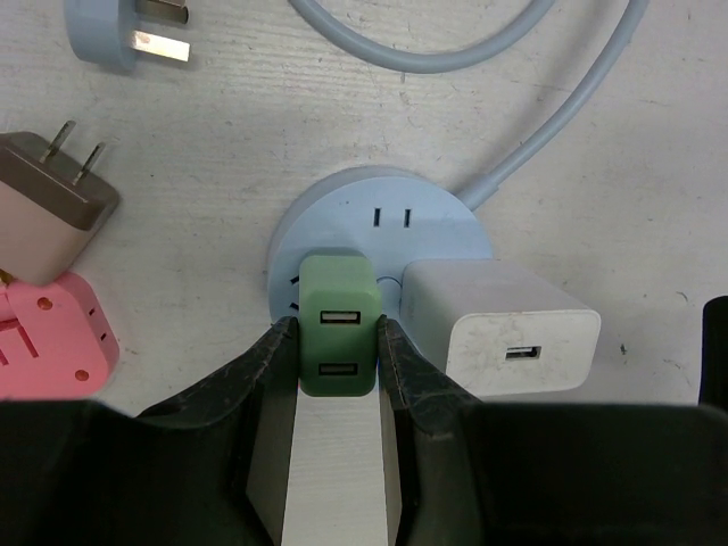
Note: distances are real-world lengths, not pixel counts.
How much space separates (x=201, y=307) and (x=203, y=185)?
0.058 m

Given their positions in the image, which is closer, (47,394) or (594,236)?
(47,394)

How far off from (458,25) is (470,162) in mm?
58

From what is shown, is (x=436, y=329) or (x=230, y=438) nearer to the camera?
(x=230, y=438)

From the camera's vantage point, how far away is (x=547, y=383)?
0.157 metres

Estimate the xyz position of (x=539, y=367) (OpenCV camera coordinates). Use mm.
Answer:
(64, 32, 155)

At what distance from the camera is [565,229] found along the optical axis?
23.0 cm

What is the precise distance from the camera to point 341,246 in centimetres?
18.5

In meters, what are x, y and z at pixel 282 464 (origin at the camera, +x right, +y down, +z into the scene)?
(-0.017, 0.044, 0.106)

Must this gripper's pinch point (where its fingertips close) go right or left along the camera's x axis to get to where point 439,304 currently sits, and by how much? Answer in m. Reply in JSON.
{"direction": "right", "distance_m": 0.035}

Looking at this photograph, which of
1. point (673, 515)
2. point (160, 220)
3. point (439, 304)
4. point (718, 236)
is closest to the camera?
point (673, 515)

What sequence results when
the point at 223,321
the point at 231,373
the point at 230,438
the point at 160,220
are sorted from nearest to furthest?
the point at 230,438 < the point at 231,373 < the point at 160,220 < the point at 223,321

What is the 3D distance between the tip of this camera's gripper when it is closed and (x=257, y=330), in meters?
0.084

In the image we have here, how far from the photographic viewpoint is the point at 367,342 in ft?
0.445

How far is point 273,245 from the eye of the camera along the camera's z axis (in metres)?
0.197

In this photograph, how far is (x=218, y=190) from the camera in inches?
7.67

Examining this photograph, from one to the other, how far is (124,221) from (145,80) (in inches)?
2.32

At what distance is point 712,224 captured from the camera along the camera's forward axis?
0.244 meters

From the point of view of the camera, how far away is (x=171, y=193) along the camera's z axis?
19.2 centimetres

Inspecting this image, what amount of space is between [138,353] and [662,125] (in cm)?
28.0

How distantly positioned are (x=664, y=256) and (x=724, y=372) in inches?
4.80

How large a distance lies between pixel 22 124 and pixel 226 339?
0.122 metres

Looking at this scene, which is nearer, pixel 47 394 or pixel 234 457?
pixel 234 457

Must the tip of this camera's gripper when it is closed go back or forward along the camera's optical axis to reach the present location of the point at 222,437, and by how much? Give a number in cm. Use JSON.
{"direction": "back", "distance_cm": 9.0}

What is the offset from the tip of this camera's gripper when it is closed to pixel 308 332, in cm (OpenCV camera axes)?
(-0.9, 0.0, -1.6)

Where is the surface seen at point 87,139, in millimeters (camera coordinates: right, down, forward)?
(-109, -56, 179)

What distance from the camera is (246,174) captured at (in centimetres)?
19.4
